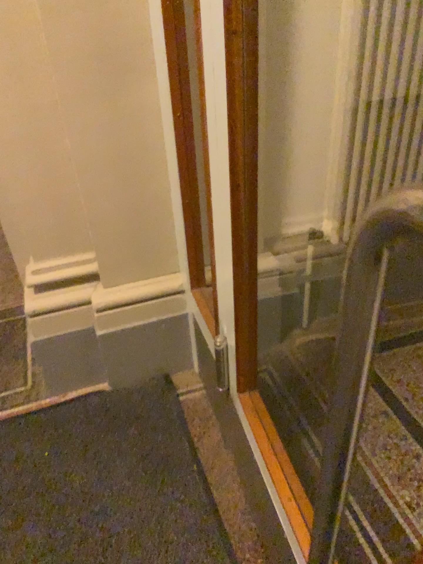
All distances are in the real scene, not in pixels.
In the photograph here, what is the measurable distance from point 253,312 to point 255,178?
12.7 inches

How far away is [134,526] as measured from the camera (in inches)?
53.4

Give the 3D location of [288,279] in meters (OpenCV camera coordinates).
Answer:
(0.31, 0.02, 1.90)

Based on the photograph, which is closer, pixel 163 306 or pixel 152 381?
pixel 163 306

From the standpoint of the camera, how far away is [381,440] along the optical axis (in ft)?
5.14

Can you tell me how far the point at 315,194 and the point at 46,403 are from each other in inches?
49.7

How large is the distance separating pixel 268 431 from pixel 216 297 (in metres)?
0.35

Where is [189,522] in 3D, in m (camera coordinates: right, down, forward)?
(-0.06, 0.71, 1.36)

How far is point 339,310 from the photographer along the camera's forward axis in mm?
1612

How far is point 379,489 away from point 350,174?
101 cm

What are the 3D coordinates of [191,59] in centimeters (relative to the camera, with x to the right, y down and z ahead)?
(-4, -49, 107)

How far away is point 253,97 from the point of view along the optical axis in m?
0.81

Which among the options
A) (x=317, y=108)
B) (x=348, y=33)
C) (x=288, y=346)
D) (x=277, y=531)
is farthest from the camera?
(x=288, y=346)

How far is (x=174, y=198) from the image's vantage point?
143 cm

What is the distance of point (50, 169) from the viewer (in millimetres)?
1403

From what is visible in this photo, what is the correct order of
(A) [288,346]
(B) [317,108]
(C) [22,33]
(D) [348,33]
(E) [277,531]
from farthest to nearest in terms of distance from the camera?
(A) [288,346] > (B) [317,108] > (D) [348,33] > (E) [277,531] > (C) [22,33]

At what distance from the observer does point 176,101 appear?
1.28 metres

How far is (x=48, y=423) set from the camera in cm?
167

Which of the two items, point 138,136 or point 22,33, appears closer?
point 22,33

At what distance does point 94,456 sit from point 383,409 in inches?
39.1

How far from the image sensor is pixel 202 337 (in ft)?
4.67

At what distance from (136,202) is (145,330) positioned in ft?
1.54
